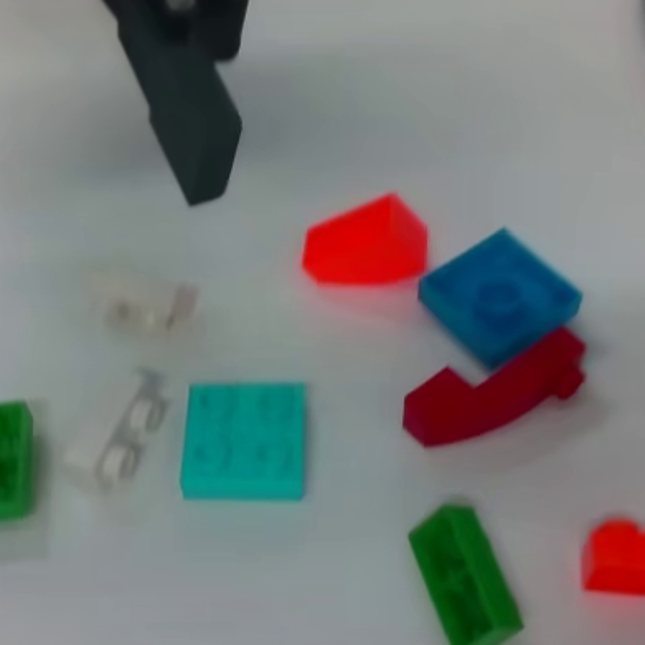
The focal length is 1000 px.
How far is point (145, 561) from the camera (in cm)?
25.8
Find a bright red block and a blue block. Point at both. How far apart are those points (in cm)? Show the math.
Bright red block: pixel (622, 561), depth: about 23.2 cm
Blue block: pixel (497, 297), depth: about 28.1 cm
Difference across the image: about 6.6 cm
Depth difference = 28.1 - 23.2 = 4.9 cm
Total distance = sqrt(difference across the image^2 + depth difference^2) = sqrt(6.6^2 + 4.9^2) = 8.2 cm
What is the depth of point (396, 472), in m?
0.27
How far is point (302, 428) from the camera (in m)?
0.27
